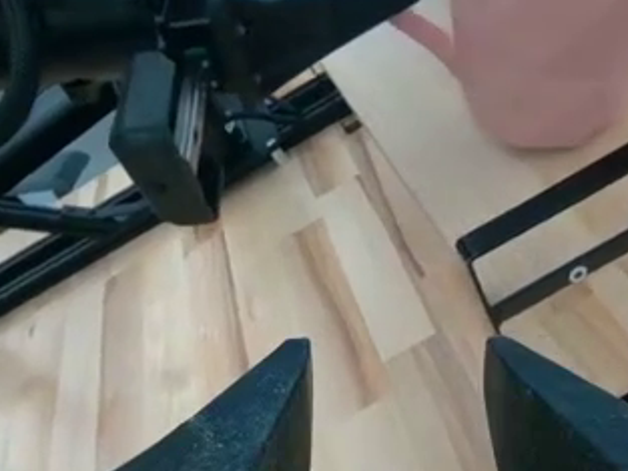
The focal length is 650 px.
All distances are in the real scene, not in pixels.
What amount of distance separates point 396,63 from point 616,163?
20.6 cm

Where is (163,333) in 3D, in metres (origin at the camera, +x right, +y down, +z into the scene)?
(-0.129, 0.085, 0.566)

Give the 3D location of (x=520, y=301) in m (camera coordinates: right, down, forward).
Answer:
(0.078, 0.025, 0.240)

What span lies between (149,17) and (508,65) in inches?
5.13

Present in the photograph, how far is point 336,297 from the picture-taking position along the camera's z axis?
19.62 inches

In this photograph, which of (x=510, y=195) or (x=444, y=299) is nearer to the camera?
(x=510, y=195)

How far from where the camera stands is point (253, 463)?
0.064 m

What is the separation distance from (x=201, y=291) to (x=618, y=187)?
405mm

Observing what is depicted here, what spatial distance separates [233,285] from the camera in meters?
0.567

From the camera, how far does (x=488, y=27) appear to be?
226 mm

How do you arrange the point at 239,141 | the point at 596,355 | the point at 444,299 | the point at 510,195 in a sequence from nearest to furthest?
the point at 510,195
the point at 596,355
the point at 444,299
the point at 239,141

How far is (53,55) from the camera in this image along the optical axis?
24.4 centimetres

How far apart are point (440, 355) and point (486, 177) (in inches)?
6.54

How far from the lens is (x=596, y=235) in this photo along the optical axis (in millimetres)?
237

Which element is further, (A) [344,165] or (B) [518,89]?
(A) [344,165]

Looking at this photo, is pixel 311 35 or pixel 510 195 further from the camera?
pixel 510 195

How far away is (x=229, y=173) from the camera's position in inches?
26.52

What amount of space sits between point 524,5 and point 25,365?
0.584m

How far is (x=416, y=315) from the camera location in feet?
1.471

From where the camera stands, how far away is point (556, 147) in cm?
27.5

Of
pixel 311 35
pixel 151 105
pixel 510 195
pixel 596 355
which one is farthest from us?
pixel 596 355

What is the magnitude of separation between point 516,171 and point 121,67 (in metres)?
0.168

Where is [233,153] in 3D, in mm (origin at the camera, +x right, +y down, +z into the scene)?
(-81, -84, 673)
